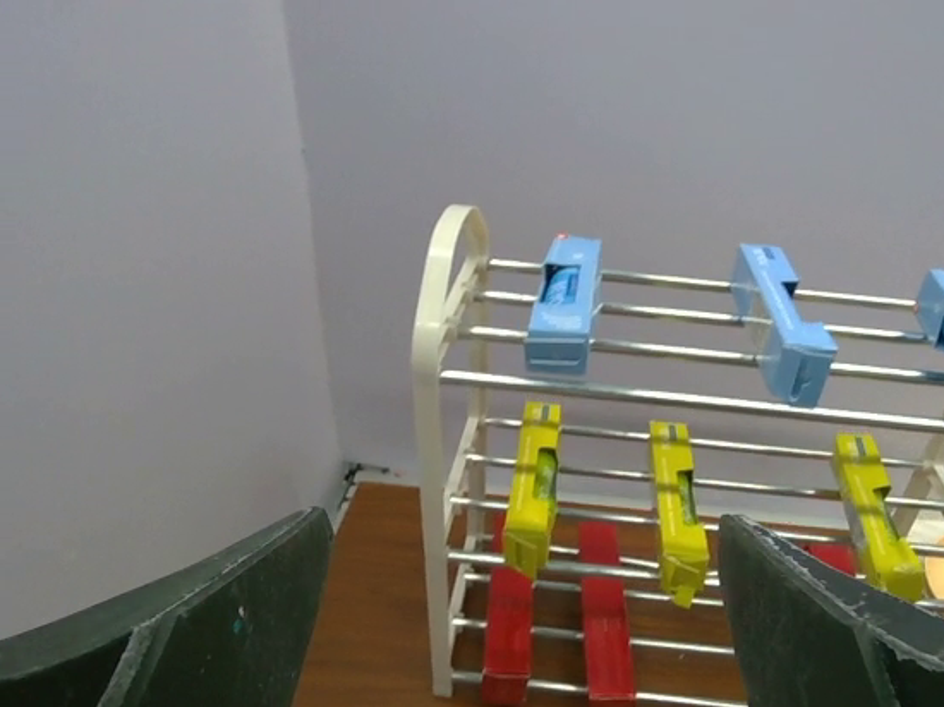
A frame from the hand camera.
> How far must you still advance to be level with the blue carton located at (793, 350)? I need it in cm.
Around 21 cm forward.
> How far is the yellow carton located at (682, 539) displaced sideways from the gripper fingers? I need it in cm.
Estimate: 10 cm to the right.
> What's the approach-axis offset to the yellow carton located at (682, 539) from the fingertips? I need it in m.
0.17 m ahead.
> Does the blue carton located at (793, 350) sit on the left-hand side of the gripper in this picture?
no
